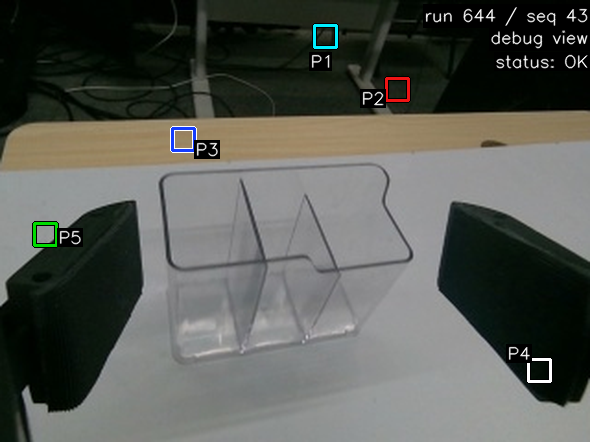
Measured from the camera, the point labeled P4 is 8.2 cm away.
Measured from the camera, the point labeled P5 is 28.0 cm away.
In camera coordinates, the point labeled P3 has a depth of 41.3 cm.
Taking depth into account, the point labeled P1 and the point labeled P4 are 239.7 cm apart.
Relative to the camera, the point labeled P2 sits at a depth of 195.2 cm.
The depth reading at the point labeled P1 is 223.0 cm.
